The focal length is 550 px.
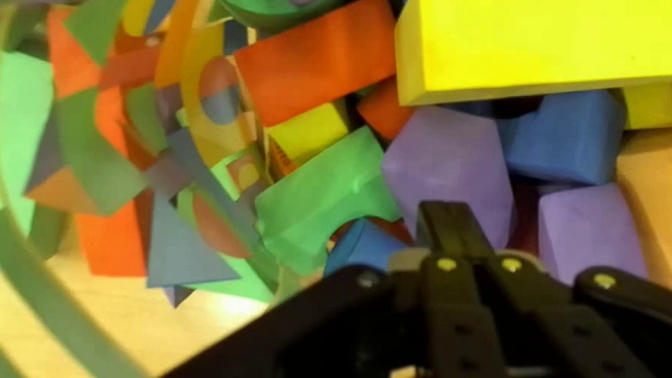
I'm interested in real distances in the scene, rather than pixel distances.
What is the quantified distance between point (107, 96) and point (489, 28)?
0.14 m

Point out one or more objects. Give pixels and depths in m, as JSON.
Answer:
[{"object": "long yellow block", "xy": [590, 29], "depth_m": 0.181}, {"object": "green arch", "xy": [329, 198], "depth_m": 0.265}, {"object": "purple block", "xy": [445, 158], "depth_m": 0.225}]

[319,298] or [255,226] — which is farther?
[255,226]

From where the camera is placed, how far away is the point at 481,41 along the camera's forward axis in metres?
0.18

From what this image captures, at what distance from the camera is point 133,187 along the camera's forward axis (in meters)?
0.21

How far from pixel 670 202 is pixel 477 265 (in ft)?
0.51

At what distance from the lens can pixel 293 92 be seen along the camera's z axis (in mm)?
239

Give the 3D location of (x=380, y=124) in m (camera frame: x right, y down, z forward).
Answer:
(0.021, -0.030, 0.254)

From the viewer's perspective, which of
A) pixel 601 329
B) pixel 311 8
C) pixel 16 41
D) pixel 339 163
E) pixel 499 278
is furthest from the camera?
pixel 16 41

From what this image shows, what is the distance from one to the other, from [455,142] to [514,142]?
0.03 meters

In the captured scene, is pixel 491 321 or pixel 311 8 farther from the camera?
pixel 311 8

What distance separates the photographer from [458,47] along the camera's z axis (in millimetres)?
182

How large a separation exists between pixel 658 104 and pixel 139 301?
1.177 ft

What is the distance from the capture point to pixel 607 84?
0.19 m

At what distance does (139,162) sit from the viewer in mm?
222

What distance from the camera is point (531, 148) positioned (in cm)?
23.0

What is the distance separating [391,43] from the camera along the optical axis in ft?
0.76

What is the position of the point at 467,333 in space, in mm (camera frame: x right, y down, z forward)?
(22, 25, 94)
